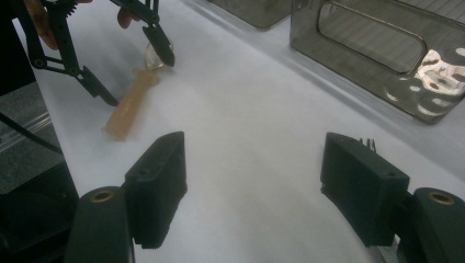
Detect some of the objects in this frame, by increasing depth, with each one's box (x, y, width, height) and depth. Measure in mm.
metal fork: [359, 138, 17, 14], 181 mm
gray transparent plastic basket: [291, 0, 174, 124], 215 mm

